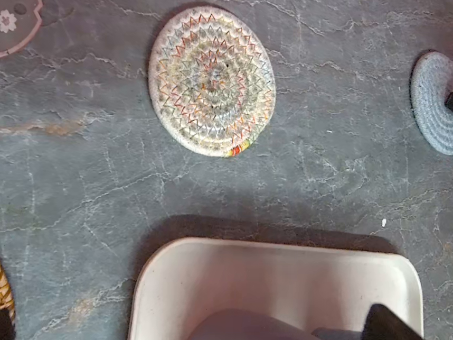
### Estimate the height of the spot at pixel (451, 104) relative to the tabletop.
about 15 millimeters

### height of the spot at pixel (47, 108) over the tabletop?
about 0 millimeters

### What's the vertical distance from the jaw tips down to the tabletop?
about 135 millimeters

